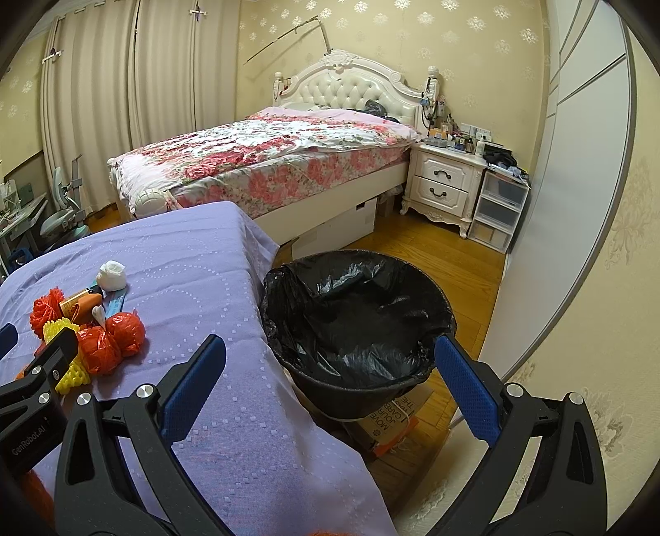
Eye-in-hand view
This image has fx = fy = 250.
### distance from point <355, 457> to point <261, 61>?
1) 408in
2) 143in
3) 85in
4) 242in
2) 143in

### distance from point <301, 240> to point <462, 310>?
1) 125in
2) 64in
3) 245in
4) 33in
4) 33in

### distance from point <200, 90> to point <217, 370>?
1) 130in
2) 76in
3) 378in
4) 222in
1) 130in

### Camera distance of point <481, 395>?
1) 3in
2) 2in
1) 3in

